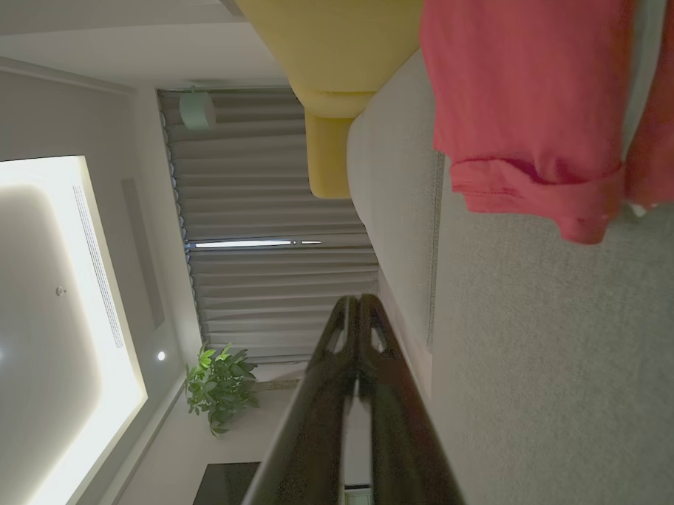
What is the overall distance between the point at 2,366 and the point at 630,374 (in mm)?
3037

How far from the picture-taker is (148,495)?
103.18 inches

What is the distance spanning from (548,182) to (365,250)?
12.119 feet

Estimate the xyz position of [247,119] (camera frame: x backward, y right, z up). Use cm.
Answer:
(-348.0, -82.1, 121.6)

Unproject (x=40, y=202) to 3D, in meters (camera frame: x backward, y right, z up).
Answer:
(-2.572, -2.034, 0.341)

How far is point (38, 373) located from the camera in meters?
2.439

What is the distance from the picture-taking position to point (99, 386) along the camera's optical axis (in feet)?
9.826

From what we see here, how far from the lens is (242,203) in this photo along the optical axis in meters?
3.696

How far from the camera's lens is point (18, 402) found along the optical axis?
2262mm

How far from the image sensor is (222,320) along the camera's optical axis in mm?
4058

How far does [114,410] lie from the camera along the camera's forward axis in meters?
3.146

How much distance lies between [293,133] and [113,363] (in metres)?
2.612

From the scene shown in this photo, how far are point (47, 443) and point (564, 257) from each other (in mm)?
3351

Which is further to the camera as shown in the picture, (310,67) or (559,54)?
(310,67)

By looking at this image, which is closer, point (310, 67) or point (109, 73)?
point (310, 67)

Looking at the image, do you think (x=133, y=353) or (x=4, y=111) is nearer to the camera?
(x=4, y=111)

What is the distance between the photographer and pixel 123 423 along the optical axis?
3019mm

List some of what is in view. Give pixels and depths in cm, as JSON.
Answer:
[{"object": "garment", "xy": [531, 93], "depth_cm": 13.4}]
